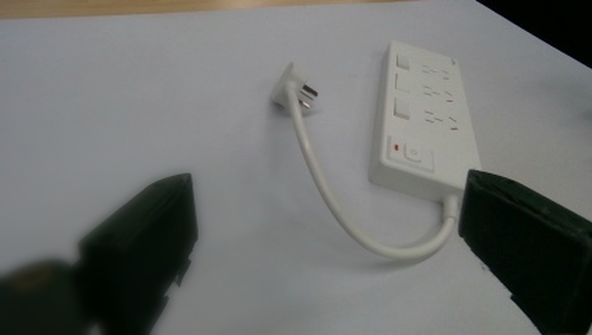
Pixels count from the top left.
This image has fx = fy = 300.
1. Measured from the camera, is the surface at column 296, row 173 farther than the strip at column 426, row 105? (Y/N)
N
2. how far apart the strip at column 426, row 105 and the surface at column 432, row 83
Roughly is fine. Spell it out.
Five centimetres
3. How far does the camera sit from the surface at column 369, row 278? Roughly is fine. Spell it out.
Nineteen centimetres
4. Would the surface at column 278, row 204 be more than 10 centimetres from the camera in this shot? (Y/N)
Y
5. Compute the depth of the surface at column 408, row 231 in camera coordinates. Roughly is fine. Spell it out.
Twenty-two centimetres
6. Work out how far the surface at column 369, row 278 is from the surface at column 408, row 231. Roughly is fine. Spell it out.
Five centimetres
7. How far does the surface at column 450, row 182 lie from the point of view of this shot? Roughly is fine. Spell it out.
Twenty-three centimetres
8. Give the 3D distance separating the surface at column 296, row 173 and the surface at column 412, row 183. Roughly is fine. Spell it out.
Nine centimetres
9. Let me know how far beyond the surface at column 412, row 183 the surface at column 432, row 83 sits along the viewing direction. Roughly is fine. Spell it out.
Eight centimetres
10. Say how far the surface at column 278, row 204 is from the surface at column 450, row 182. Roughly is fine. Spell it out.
Thirteen centimetres
